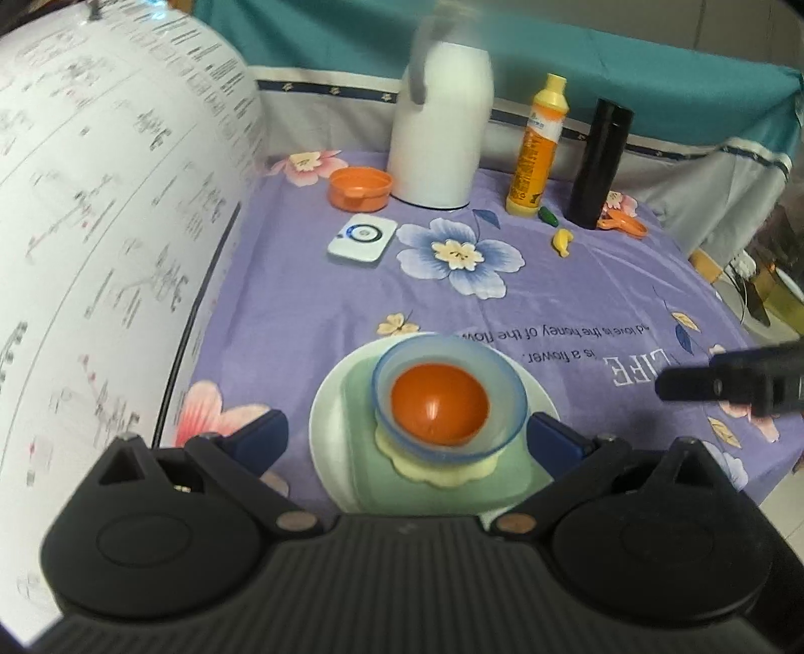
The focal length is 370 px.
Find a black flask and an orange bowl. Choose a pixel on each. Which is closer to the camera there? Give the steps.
Black flask: at (600, 166), depth ≈ 51.4 cm
Orange bowl: at (439, 405), depth ≈ 25.2 cm
Comparison: 25.2 < 51.4
Closer to the camera: orange bowl
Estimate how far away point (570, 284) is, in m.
0.444
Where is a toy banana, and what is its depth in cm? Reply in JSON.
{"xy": [561, 242], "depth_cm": 49.5}
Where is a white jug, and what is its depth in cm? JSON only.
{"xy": [439, 141], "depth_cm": 47.3}
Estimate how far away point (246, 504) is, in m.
0.065
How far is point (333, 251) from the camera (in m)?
0.401
